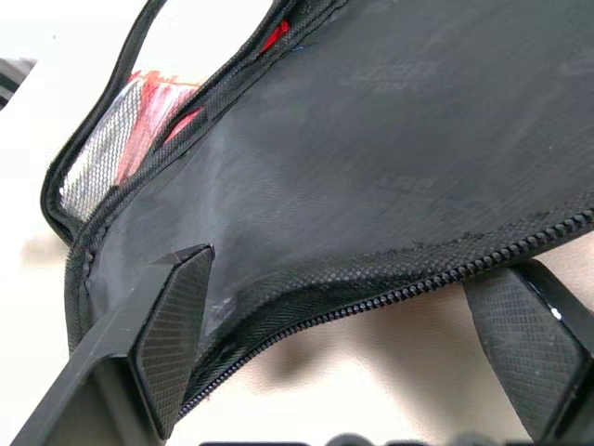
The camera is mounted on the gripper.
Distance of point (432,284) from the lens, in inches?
About 3.3 inches.
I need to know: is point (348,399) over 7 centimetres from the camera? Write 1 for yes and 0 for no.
1
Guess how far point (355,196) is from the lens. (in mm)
About 116 millimetres.
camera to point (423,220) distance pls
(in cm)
About 9.7 centimetres.
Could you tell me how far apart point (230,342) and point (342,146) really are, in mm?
About 78 millimetres.
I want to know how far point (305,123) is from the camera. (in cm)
About 15.5 centimetres.
